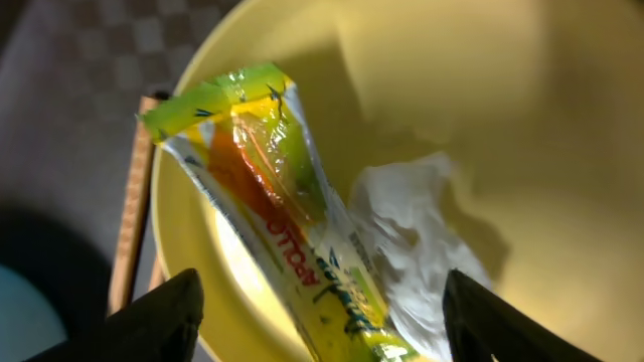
**How far does the plate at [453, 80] sit to either side of the jaws, in cm? Write numbers in words.**
Right five centimetres

**Please give the three-axis offset from the jaws to the paper scrap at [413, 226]. Measure in cm. Write numbers in words.**
Right three centimetres, up one centimetre, forward two centimetres

**Please tell me how far I should go up or down in the gripper's frame to center on the wrapper. Measure in cm. Write numbers in words.**
Up two centimetres

**Determine the left-right offset of the wrapper from the fingertips. Measure in cm. Write numbers in words.**
Left two centimetres

